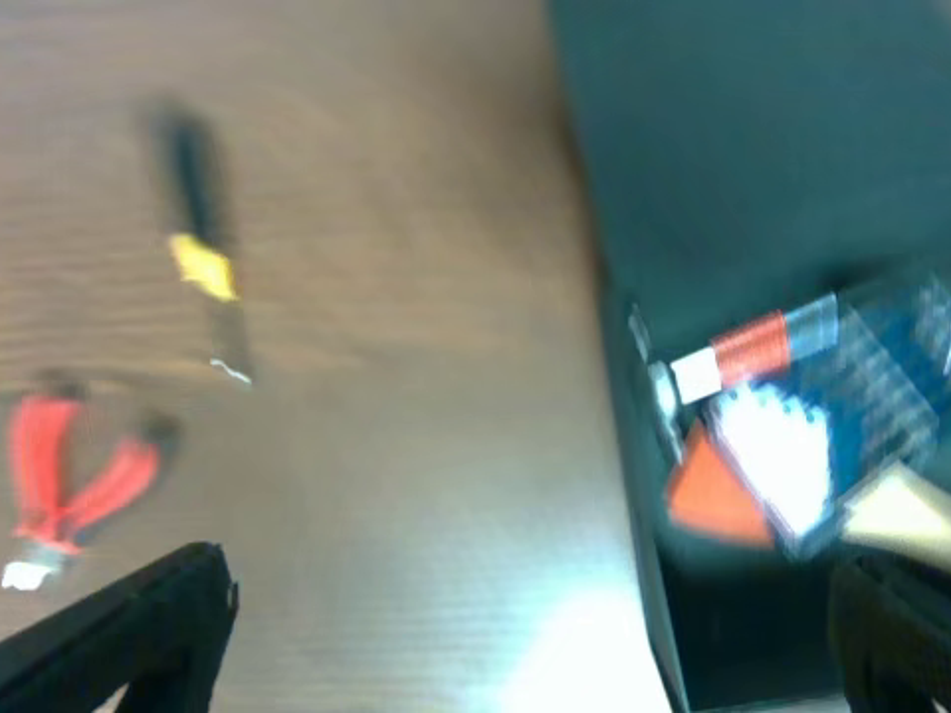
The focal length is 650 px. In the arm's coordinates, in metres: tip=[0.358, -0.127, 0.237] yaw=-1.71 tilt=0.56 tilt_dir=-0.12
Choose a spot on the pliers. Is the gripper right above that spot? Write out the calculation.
Pliers: at (50, 521)
Where the gripper would land: (538, 471)
Error right in the picture: about -0.259 m
Error up in the picture: about -0.029 m
Picture right, in the arm's axes = (cos(yaw), sin(yaw)) = (cos(-1.71), sin(-1.71)) = (-0.139, -0.990)
Picture up, in the arm's axes = (-sin(yaw), cos(yaw)) = (0.990, -0.139)
Move = error right * picture right + error up * picture up = -0.259 * (-0.139, -0.990) + (-0.029) * (0.990, -0.139) = (0.007, 0.260) m
New position = tip + move = (0.358, -0.127) + (0.007, 0.260) = (0.365, 0.133) m
Distance to move = sqrt(0.007^2 + 0.260^2) = 0.260 m
Lined up (within 0.02 m)? 0.260 >= 0.02, so no
